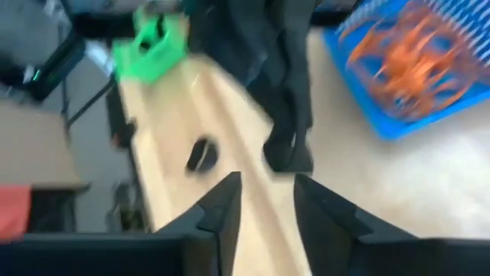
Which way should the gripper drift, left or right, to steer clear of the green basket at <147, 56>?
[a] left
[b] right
b
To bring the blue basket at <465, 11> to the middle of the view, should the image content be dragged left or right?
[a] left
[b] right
a
